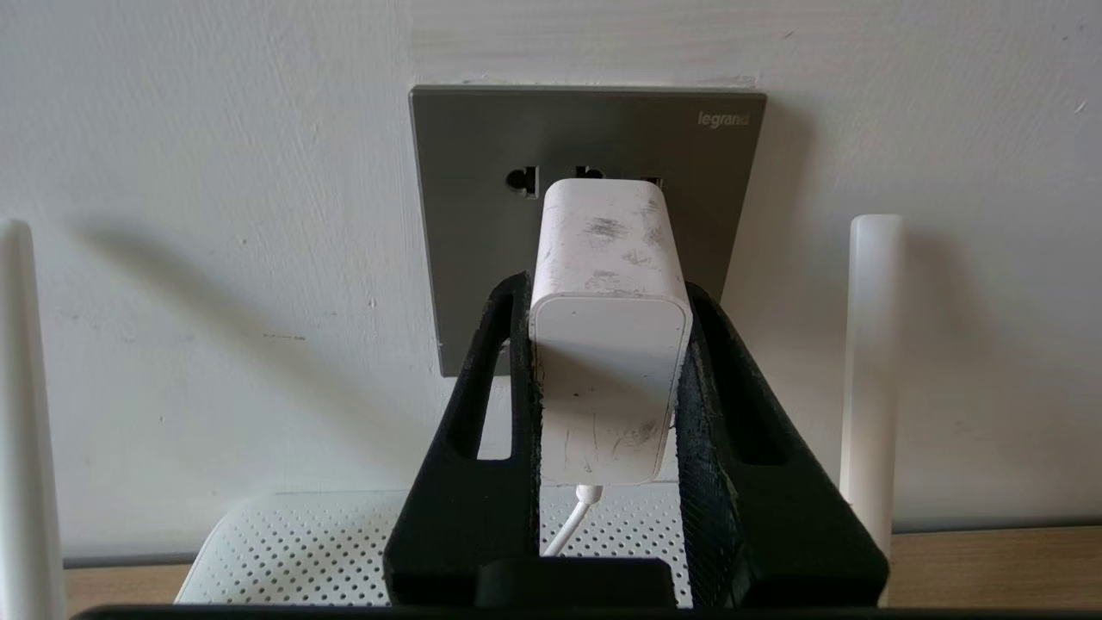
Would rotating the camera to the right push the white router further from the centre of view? Yes
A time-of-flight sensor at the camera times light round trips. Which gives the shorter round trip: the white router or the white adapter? The white adapter
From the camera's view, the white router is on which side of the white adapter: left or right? Left
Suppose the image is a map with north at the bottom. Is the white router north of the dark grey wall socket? Yes
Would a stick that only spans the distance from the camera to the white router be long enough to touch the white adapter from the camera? Yes
